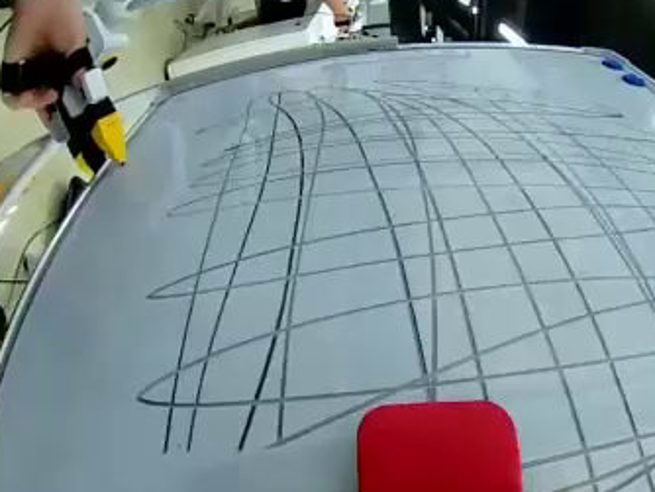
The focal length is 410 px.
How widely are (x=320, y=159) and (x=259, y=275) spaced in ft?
0.349

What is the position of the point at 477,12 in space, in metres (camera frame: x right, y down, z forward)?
(1.436, -2.677, 3.884)

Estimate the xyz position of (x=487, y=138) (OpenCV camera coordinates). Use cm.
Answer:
(10.7, -7.9, 27.0)

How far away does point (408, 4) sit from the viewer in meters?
4.308

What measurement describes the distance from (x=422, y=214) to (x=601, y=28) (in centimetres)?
309.2

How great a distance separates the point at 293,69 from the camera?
1.522ft

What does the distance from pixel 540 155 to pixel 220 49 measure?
1963 millimetres

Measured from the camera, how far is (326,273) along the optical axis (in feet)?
0.652

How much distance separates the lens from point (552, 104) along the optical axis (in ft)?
0.999

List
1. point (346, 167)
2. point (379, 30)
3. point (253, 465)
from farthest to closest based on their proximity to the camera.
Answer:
point (379, 30), point (346, 167), point (253, 465)

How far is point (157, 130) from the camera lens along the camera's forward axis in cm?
41.2

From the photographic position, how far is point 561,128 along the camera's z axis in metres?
0.272

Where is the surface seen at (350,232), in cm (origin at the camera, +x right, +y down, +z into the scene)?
(1.2, -0.7, 21.7)

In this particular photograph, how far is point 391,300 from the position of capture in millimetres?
178

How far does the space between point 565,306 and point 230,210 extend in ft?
0.649

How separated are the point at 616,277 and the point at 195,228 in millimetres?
238

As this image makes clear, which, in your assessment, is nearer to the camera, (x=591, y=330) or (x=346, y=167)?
(x=591, y=330)

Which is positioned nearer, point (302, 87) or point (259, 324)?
point (259, 324)

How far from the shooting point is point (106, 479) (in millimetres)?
142

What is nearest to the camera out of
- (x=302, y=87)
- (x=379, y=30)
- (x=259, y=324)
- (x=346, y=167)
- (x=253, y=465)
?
(x=253, y=465)

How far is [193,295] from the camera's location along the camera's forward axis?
20.9cm

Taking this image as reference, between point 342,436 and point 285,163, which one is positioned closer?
point 342,436

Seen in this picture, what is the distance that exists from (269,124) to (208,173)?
0.074m
